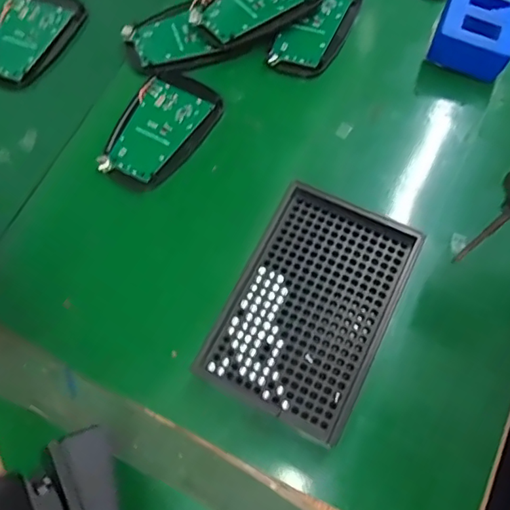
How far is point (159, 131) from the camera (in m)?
0.37
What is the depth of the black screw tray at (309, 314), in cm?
31.2
